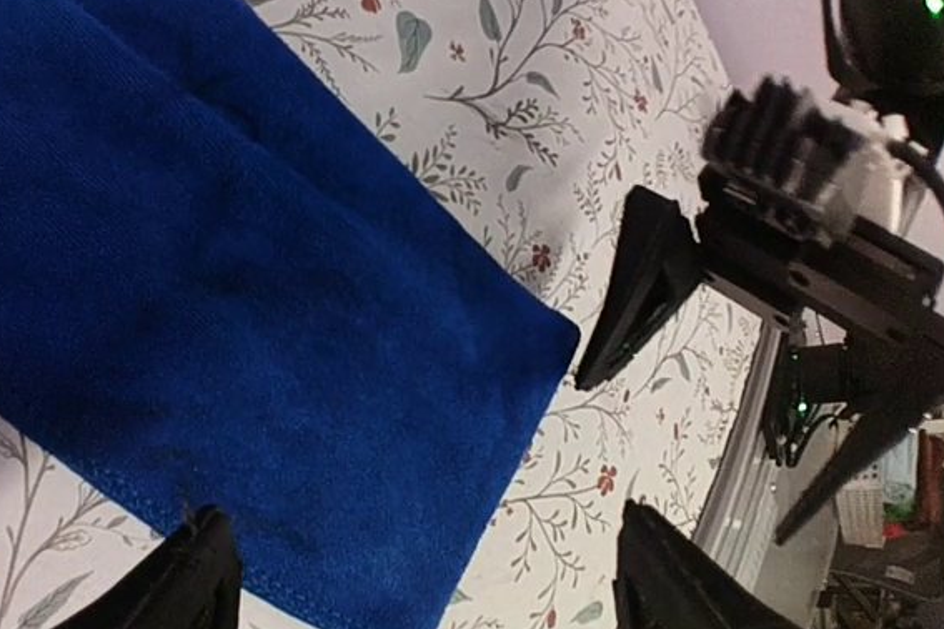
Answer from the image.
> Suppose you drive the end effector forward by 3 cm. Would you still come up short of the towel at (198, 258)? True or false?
true
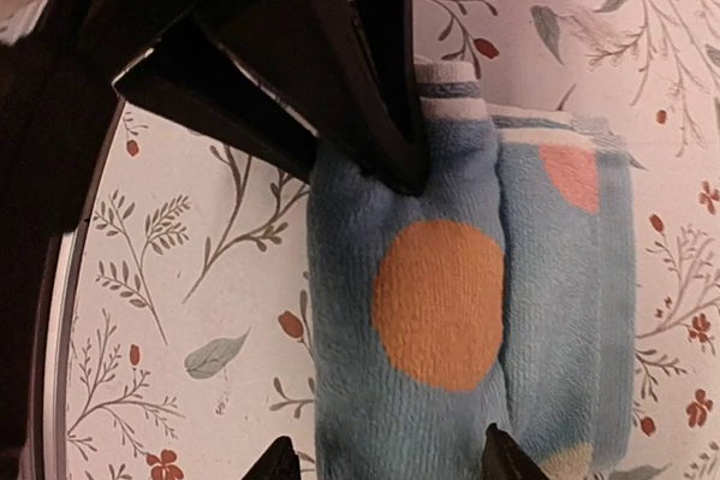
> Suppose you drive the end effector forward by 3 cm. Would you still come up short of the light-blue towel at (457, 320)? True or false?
false
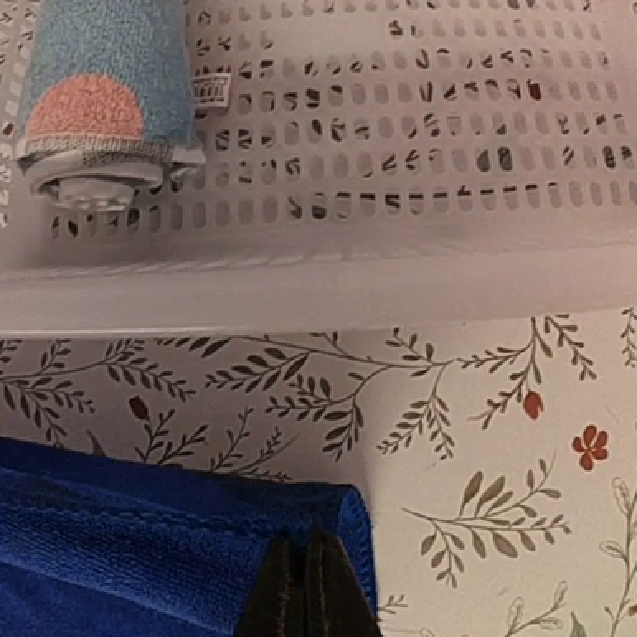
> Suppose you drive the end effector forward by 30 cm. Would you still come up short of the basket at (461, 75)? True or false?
false
